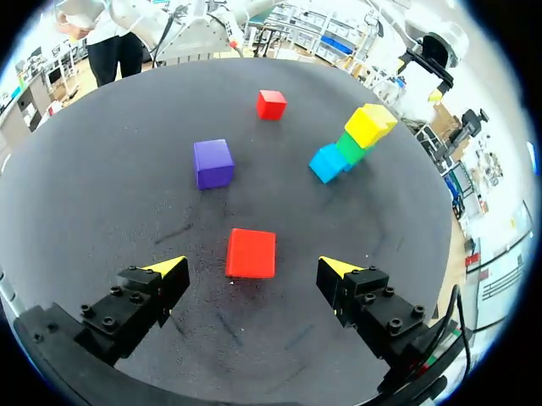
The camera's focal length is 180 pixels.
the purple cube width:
3.0 centimetres
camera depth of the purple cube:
13.2 centimetres
